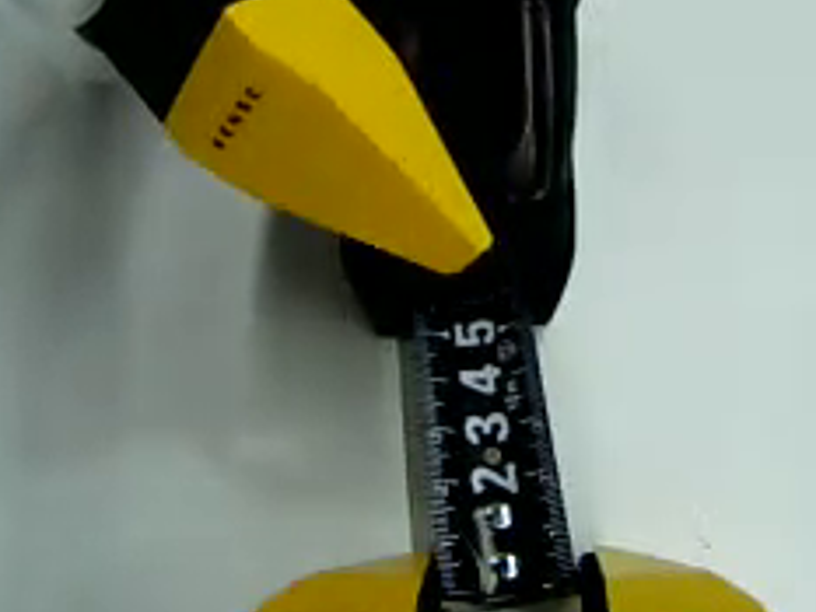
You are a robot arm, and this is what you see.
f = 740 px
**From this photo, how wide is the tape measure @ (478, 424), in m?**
0.025 m

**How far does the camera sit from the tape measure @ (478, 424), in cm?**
13.0 cm

